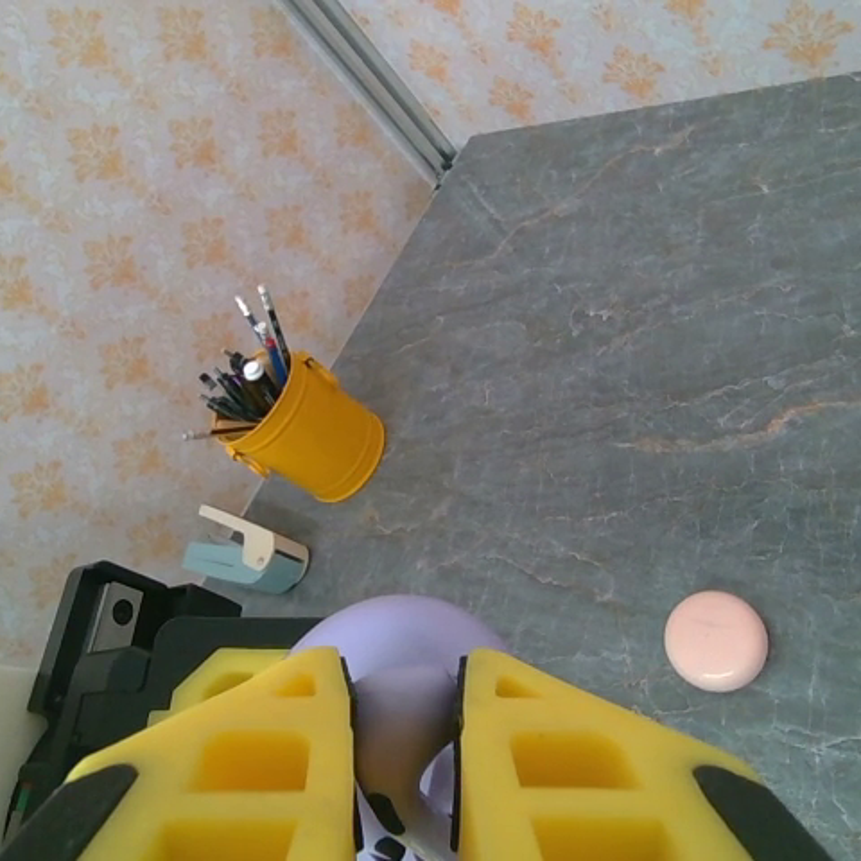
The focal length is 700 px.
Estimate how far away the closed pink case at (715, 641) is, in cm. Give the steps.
Actual size ≈ 4.9 cm
Opposite edges: (680, 677), (750, 607)
Size in the image = √((750 − 680)² + (677 − 607)²) = 99 px
Depth = focal length × actual size ÷ size in the image = 700 × 4.9 ÷ 99 = 34.6 cm
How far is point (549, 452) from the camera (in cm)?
49.7
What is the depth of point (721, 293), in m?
0.471
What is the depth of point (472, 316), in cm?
62.9
